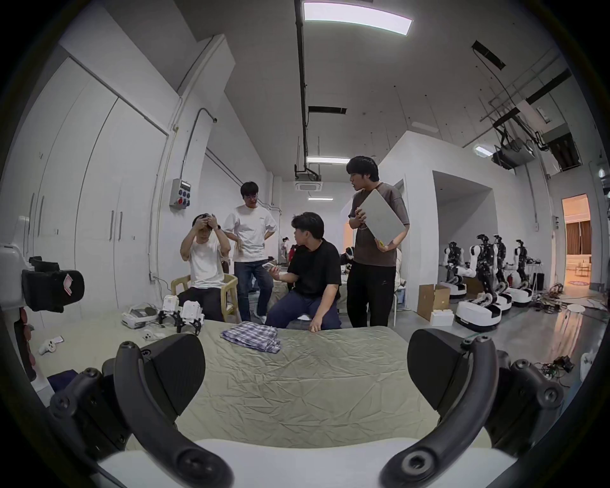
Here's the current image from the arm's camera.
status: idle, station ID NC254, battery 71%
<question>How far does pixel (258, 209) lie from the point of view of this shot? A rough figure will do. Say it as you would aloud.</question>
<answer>two hundred four centimetres</answer>
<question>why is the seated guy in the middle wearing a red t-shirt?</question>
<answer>His t-shirt is black, not red.</answer>
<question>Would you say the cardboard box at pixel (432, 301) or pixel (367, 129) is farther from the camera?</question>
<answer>pixel (367, 129)</answer>
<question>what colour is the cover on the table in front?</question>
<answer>The table cover is pale green.</answer>
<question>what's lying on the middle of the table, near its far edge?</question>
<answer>a folded checked cloth</answer>
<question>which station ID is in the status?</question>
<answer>NC254</answer>
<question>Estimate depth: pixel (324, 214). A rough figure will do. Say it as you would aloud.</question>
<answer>nine hundred thirty-three centimetres</answer>
